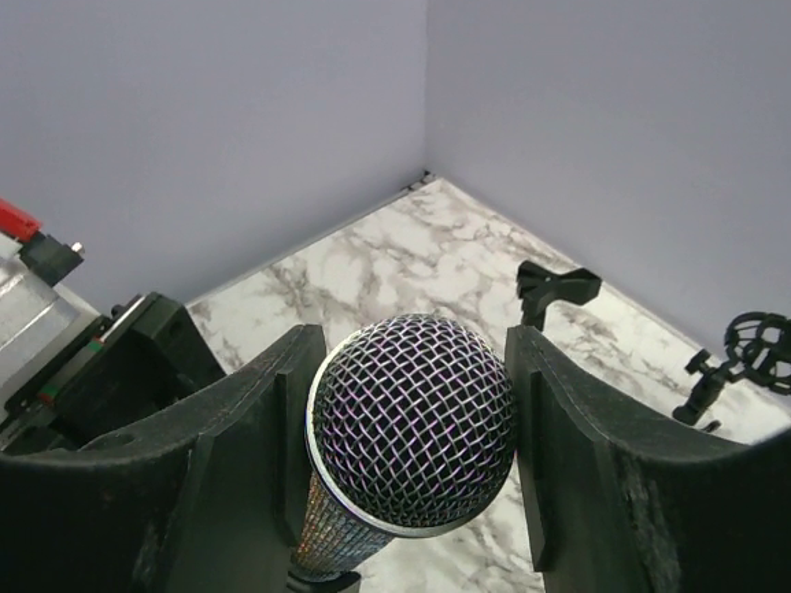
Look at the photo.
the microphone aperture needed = 45 mm
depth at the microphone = 111 mm
